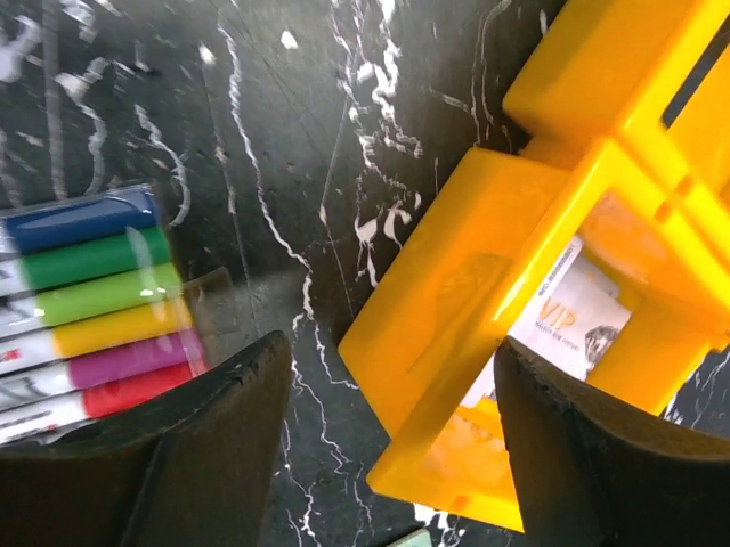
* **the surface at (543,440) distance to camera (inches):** 4
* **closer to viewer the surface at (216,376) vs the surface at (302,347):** surface at (216,376)
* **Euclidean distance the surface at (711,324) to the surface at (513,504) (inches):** 5
